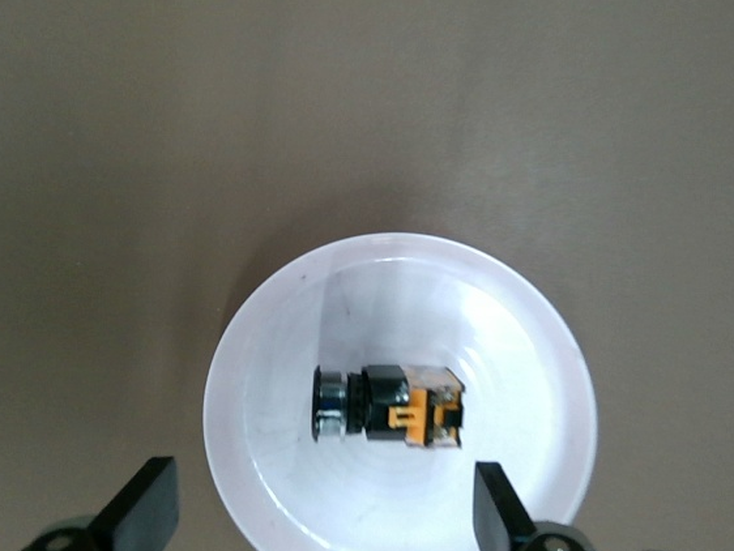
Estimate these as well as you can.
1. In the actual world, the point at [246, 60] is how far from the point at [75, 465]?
232 millimetres
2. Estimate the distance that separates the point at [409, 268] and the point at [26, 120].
209 millimetres
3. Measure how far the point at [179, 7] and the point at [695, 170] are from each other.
261 millimetres
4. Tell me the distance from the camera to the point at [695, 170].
239 millimetres
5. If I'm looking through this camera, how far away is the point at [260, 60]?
248 millimetres
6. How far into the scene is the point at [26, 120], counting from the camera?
258 millimetres
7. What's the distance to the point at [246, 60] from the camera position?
249 millimetres
